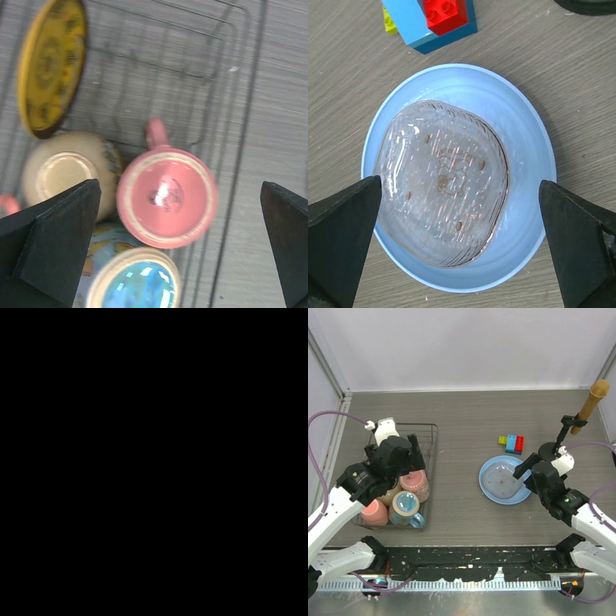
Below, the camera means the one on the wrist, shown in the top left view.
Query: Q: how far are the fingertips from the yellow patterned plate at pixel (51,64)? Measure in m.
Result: Approximately 0.213 m
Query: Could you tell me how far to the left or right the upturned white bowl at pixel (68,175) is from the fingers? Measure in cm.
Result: Left: 11.0 cm
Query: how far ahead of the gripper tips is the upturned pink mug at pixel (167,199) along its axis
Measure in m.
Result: Approximately 0.041 m
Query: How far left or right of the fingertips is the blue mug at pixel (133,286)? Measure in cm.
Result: Left: 3.7 cm
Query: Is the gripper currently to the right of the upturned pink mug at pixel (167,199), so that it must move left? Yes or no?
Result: Yes
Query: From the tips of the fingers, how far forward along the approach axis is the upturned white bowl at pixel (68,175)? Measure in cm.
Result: Approximately 7.8 cm
